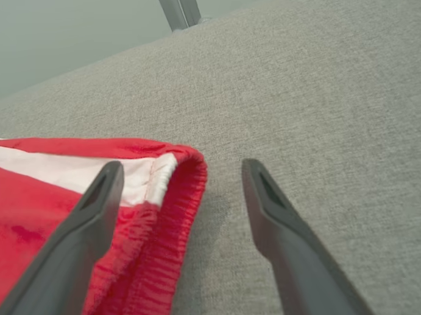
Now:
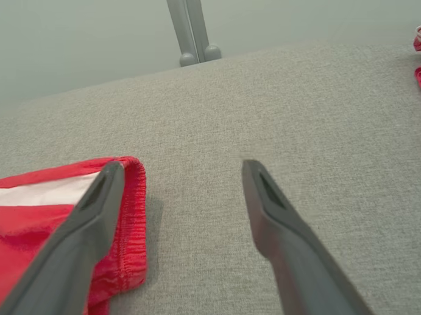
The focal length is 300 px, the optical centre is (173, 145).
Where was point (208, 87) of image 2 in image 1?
[197, 46]
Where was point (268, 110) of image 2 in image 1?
[277, 59]
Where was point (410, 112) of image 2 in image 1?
out of view
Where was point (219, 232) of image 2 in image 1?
[225, 232]
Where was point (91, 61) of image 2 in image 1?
[74, 51]
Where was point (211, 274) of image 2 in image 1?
[218, 300]
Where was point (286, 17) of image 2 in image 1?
out of view
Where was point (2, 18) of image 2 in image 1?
out of view
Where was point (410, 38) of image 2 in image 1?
out of view
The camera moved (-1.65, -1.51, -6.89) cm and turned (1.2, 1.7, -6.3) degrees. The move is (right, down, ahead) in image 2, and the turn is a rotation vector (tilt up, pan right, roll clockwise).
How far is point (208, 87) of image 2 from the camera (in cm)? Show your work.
Match in image 1: (197, 46)
Lens distortion: small
Corrected for the turn = (197, 46) rotated by (-1.2, -1.7, 6.3) degrees = (198, 56)
Disparity in y = 56 - 87 = -31 px
Pixels from centre = 56 - 145 = -89 px
Depth = (focal length * move down - pixels from centre * move ahead) / disparity = (300 * (-1.51) - (-89) * (-6.89)) / (-31) = (-453 - 613.21) / (-31) = -1066.21 / (-31) = 34.4 cm
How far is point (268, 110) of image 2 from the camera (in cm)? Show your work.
Match in image 1: (277, 59)
Lens distortion: small
Corrected for the turn = (277, 59) rotated by (-1.2, -1.7, 6.3) degrees = (275, 78)
Disparity in y = 78 - 110 = -32 px
Pixels from centre = 78 - 145 = -67 px
Depth = (focal length * move down - pixels from centre * move ahead) / disparity = (300 * (-1.51) - (-67) * (-6.89)) / (-32) = (-453 - 461.63) / (-32) = -914.63 / (-32) = 28.6 cm
